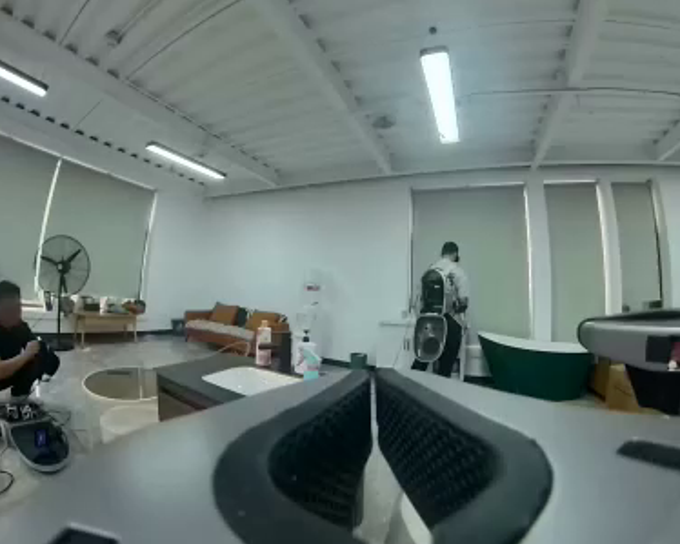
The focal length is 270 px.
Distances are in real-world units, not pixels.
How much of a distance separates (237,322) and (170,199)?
249.0 centimetres

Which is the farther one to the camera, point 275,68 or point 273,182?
point 273,182

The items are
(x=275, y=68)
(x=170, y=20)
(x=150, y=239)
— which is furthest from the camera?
(x=150, y=239)

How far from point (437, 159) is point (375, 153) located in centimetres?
91.1

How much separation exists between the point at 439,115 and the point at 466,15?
0.787 meters

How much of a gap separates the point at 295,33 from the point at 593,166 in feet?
12.449

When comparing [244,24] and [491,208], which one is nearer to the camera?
[244,24]

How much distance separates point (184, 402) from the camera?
97.2 cm

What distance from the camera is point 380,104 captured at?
7.194 ft

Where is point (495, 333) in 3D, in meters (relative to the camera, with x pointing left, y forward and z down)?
(-1.889, 3.097, 0.814)

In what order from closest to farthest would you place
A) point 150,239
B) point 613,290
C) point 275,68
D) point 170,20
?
1. point 170,20
2. point 275,68
3. point 613,290
4. point 150,239

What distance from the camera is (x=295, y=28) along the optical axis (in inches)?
51.90

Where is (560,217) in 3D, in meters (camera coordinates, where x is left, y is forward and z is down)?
(-2.759, 2.771, -0.602)

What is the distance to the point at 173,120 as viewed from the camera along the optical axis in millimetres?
2488

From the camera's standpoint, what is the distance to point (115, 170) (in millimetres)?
3485

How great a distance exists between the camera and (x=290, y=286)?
4174mm

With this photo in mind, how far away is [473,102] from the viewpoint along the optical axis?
2.036 meters

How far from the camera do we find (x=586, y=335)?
0.180 m

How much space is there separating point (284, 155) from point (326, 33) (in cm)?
216.8

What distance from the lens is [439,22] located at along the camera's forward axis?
49.35 inches

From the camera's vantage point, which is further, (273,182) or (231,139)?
(273,182)

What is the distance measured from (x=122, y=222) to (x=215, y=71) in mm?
3212

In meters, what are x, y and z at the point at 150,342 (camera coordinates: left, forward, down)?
(2.856, 3.786, 1.138)
